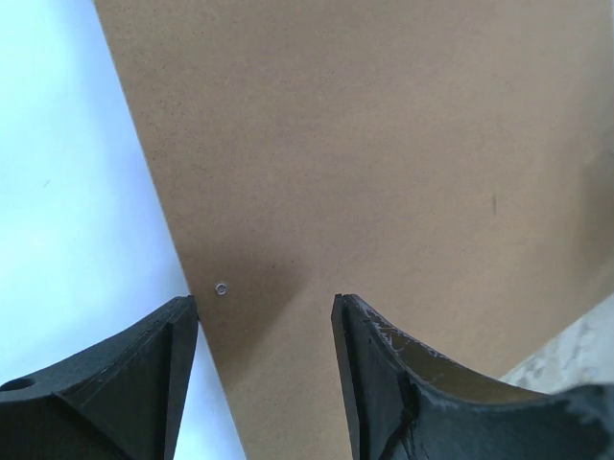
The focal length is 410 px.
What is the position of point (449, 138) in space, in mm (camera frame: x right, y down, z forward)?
(73, -47, 215)

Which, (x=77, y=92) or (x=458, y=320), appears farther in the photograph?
(x=458, y=320)

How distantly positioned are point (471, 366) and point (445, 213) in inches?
3.72

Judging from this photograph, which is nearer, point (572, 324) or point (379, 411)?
point (379, 411)

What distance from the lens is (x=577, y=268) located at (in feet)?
0.927

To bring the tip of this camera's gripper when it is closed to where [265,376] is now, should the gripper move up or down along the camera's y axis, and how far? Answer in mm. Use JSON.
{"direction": "down", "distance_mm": 35}

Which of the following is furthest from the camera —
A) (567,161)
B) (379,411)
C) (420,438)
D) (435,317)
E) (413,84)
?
(567,161)

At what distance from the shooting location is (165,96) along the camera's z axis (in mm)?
145

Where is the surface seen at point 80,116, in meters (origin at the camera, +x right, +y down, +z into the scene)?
(-0.086, -0.043, 0.152)

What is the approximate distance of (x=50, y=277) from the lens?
15.4 centimetres

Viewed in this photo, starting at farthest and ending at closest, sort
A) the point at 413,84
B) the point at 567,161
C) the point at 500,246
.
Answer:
1. the point at 567,161
2. the point at 500,246
3. the point at 413,84

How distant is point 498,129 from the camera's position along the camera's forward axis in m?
0.232

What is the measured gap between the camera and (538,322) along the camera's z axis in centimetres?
27.1

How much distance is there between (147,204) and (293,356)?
0.089 metres

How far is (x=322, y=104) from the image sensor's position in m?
0.176

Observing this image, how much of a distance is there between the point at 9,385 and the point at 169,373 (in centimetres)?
4.6

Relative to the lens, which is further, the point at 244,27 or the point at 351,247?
the point at 351,247

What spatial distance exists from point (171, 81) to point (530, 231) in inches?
8.67

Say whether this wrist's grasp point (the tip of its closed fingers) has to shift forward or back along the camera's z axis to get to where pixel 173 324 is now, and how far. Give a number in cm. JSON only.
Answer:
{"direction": "back", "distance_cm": 3.3}

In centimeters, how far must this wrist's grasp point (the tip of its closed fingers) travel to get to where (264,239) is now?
3.0

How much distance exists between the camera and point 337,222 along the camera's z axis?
18.4 centimetres

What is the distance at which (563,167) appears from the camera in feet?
0.863

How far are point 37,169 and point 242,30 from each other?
0.093 meters

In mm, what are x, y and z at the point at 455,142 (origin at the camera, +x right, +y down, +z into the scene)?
(76, -45, 217)

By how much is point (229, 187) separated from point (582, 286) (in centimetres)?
26.1

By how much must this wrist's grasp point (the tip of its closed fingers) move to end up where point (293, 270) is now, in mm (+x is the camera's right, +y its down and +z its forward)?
(8, -9, 27)

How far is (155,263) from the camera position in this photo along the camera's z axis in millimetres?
170
